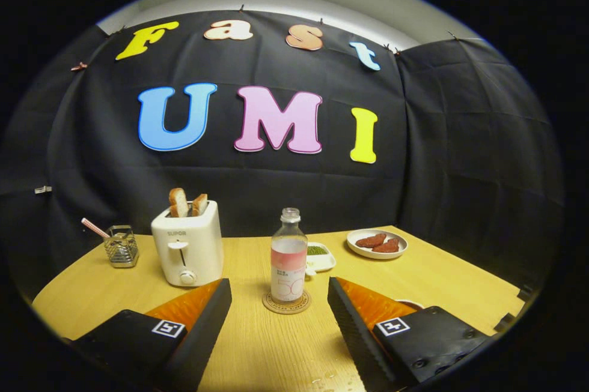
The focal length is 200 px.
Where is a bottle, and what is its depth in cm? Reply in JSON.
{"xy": [289, 240], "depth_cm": 28.8}
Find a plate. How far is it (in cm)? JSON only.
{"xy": [359, 234], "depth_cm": 63.4}
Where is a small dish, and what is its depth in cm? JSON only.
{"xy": [321, 263], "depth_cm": 46.4}
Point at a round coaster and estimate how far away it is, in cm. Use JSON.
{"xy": [286, 309], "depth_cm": 30.1}
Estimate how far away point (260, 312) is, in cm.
29.3
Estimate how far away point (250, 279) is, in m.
0.40
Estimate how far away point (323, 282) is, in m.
0.40
